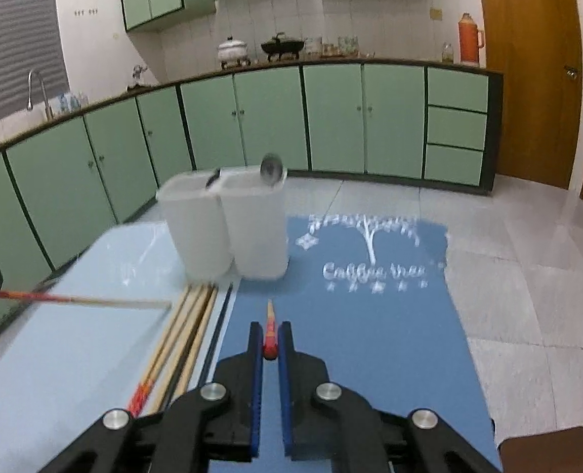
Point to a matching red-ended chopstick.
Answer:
[269, 330]

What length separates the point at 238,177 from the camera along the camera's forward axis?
372 mm

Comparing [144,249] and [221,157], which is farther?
[221,157]

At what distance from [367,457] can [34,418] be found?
0.356 metres

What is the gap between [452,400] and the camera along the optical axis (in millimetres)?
218

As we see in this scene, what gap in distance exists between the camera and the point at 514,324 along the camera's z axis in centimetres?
85.6

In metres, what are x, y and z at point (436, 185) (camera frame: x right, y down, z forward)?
(0.907, -0.325, 1.770)

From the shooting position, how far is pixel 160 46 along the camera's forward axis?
2.326 metres

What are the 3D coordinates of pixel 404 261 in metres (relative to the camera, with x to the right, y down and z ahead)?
(0.150, 0.031, 0.393)

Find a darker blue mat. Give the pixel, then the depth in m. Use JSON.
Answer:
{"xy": [370, 320], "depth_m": 0.313}

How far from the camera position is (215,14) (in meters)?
2.077

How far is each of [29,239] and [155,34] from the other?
2.214 metres

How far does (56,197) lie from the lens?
4.020 feet

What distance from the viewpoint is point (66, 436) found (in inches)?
7.53

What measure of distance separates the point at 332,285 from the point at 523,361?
2.800 feet

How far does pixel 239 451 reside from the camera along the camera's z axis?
5.8cm

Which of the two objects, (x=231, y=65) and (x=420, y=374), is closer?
(x=420, y=374)

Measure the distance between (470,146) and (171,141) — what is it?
1.971m

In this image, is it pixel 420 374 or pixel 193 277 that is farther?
pixel 193 277
